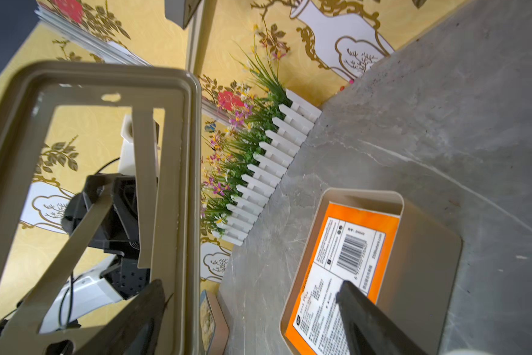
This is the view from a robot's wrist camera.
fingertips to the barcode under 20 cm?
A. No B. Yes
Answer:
B.
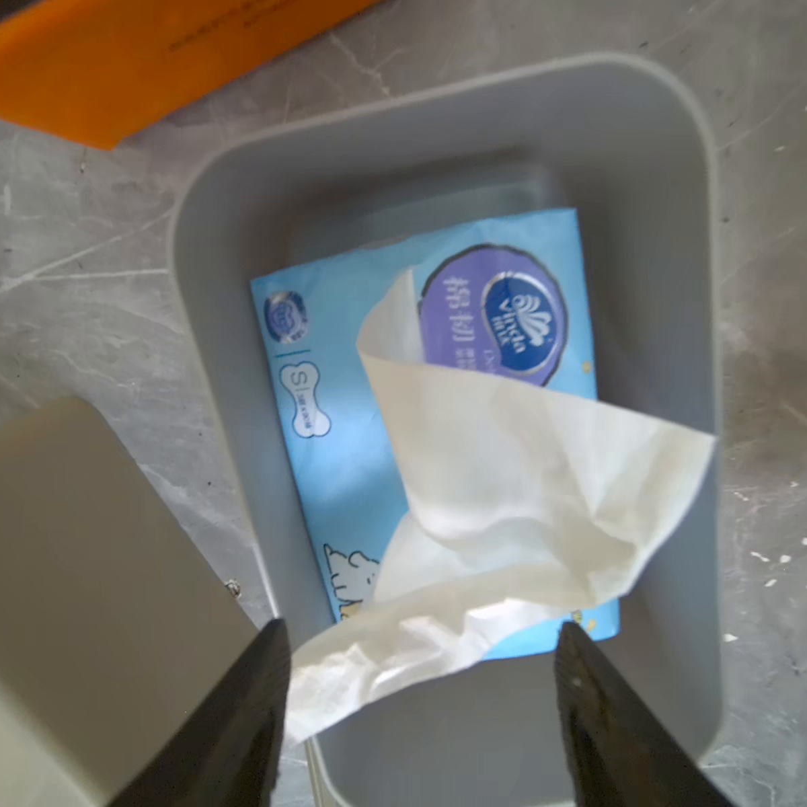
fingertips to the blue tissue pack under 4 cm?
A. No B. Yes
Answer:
A.
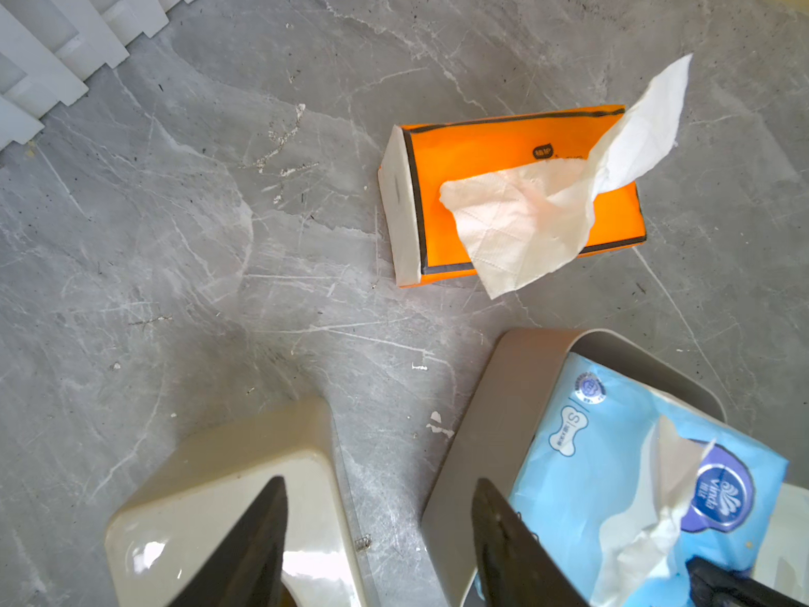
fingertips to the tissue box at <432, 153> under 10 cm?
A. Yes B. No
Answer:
B.
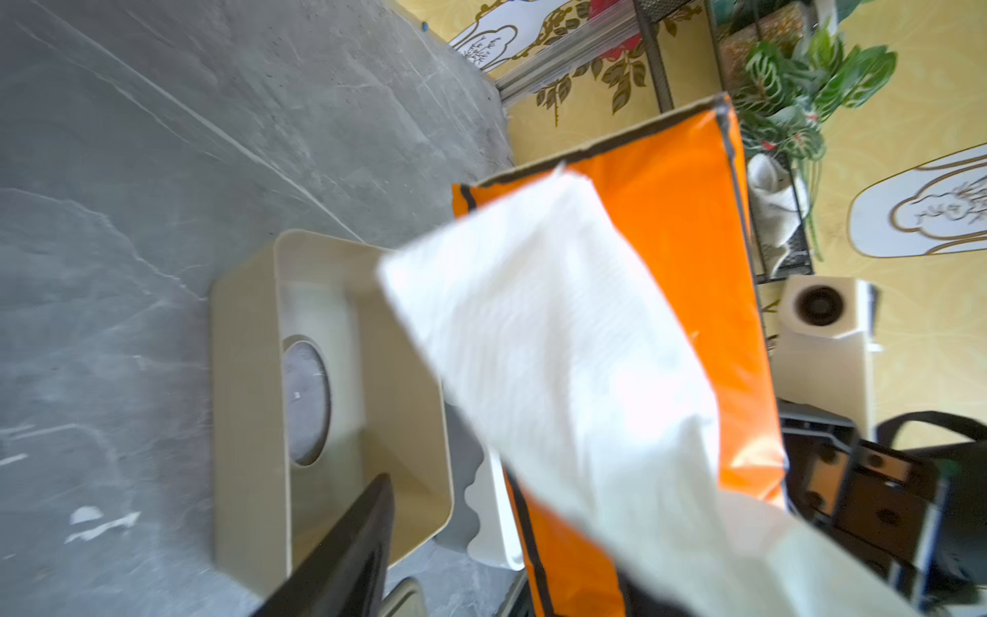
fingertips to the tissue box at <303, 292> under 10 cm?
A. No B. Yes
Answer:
A.
